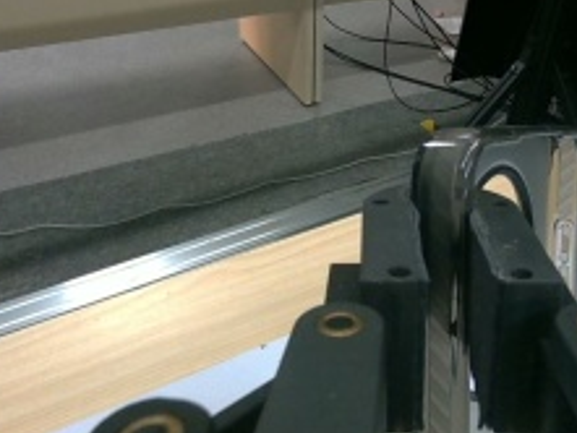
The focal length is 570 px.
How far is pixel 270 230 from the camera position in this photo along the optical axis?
4.672ft

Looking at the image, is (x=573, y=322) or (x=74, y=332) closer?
(x=573, y=322)

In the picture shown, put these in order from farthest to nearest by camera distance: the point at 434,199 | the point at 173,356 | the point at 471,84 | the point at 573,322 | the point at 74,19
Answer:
1. the point at 471,84
2. the point at 74,19
3. the point at 173,356
4. the point at 434,199
5. the point at 573,322

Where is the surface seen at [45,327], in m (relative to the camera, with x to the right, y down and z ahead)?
(-0.156, 0.073, 0.409)

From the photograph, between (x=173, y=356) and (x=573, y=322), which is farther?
(x=173, y=356)

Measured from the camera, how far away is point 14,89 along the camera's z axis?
6.391ft

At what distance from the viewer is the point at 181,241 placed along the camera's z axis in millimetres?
1411

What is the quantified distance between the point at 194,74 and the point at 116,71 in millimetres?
259

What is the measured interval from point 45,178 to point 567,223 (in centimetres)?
163.0

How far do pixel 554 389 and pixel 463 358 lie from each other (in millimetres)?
29

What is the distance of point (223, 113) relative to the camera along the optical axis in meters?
1.816

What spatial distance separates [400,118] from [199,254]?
791 mm

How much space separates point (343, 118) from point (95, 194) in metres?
0.740

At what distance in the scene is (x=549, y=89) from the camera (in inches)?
56.96

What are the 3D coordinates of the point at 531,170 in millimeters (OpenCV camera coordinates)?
(52, -10, 115)

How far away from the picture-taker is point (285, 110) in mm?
1818

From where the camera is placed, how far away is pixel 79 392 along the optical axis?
1.211ft

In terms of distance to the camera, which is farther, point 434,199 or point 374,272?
point 434,199

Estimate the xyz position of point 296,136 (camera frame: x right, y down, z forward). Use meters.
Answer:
(0.030, -0.238, 1.710)

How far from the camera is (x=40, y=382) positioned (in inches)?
14.83

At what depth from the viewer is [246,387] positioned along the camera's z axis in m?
0.336

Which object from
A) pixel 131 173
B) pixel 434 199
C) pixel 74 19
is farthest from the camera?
pixel 131 173

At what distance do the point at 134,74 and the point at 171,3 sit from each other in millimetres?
566
